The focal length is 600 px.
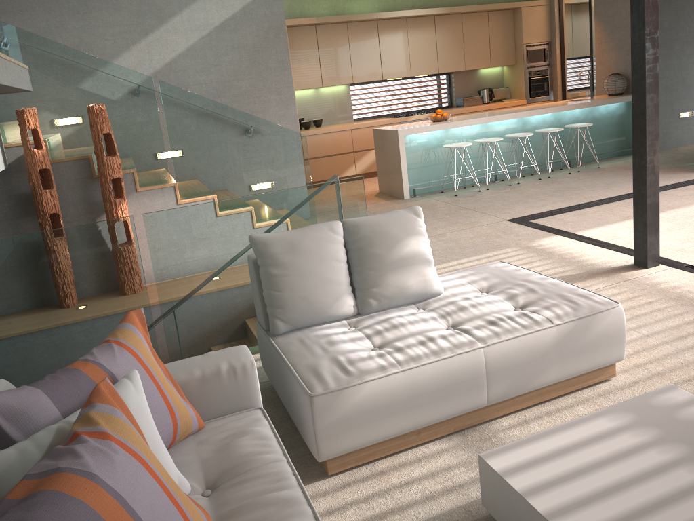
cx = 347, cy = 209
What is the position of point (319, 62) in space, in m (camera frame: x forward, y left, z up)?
(9.42, 0.43, 2.33)

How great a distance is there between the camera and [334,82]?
376 inches

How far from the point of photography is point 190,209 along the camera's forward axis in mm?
3401

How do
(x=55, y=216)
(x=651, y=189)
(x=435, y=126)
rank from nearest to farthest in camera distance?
(x=651, y=189) → (x=55, y=216) → (x=435, y=126)

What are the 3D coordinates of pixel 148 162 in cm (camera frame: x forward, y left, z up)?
(530, 175, 42)

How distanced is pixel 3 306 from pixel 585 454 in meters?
2.85

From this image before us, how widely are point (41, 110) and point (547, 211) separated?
193 inches

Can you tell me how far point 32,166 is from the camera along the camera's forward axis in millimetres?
4712

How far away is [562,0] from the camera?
410 inches

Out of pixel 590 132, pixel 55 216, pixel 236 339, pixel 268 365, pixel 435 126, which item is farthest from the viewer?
pixel 590 132

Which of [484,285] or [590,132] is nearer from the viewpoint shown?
[484,285]

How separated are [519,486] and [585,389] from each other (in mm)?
1139

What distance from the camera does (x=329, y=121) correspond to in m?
10.0

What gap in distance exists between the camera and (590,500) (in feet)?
5.94

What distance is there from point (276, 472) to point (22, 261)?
2025 mm

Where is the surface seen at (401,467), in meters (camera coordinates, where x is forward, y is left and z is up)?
(2.46, -0.22, -1.05)

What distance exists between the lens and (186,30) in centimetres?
649

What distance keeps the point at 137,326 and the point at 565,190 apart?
613 centimetres

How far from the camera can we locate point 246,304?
142 inches

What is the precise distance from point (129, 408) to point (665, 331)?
2.92 meters

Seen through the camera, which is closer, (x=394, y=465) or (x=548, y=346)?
(x=394, y=465)

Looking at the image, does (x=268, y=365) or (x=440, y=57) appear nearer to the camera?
(x=268, y=365)

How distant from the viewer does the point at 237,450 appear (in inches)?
78.3
